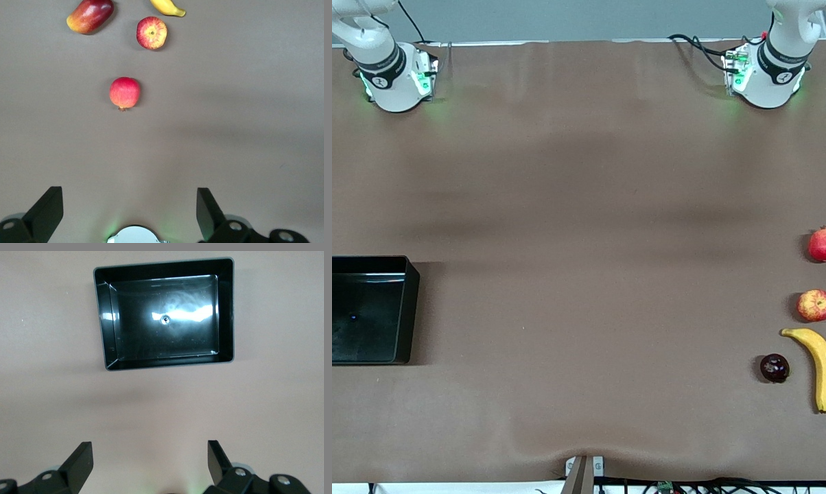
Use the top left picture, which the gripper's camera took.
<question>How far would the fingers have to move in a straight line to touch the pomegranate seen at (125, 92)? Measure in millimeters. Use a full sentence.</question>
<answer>The separation between the fingertips and the pomegranate seen at (125, 92) measures 406 millimeters.</answer>
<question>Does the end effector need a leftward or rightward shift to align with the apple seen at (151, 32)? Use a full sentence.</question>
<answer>Relative to the end effector, the apple seen at (151, 32) falls on the right.</answer>
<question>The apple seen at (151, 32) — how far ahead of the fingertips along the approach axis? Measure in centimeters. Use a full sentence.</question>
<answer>Along the gripper's pointing direction, the apple seen at (151, 32) lies ahead of the fingertips by 37.2 centimeters.</answer>
